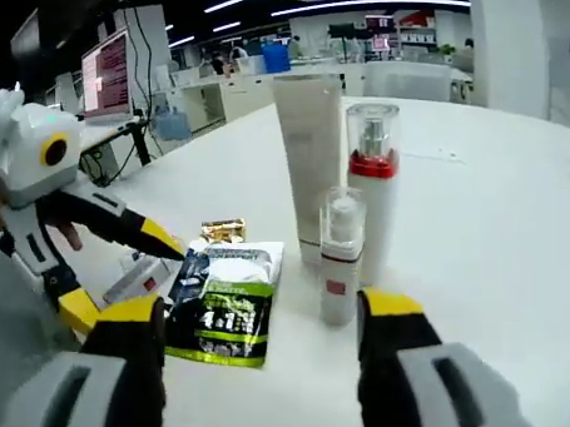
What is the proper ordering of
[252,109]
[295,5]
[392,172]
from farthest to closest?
[295,5]
[252,109]
[392,172]

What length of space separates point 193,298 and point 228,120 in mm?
3062

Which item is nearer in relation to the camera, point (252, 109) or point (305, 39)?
point (252, 109)

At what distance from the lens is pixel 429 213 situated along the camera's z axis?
0.322m

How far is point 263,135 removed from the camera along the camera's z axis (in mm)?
685

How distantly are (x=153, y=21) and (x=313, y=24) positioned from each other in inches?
134.69

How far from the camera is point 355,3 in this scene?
426.2 centimetres

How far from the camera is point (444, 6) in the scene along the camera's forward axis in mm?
3720

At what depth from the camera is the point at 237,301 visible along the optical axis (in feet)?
0.805

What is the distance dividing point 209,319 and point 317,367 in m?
0.108

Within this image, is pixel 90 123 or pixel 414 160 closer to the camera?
pixel 414 160

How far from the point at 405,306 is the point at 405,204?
286 mm

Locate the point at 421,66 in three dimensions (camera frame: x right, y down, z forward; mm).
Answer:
(645, -635, 943)

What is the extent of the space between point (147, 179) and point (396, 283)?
1.777 feet

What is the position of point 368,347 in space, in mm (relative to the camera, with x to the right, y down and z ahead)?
(29, 46, 78)

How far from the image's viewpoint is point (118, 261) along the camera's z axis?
311 millimetres

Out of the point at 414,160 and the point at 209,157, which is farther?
the point at 209,157

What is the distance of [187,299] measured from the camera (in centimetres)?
25.0

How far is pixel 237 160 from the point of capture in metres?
0.556

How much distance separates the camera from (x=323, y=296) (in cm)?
20.4

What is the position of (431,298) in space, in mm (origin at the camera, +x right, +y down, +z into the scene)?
(142, 86, 216)

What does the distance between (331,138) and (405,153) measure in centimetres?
36.0

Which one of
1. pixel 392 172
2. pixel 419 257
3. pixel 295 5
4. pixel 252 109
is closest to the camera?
pixel 392 172
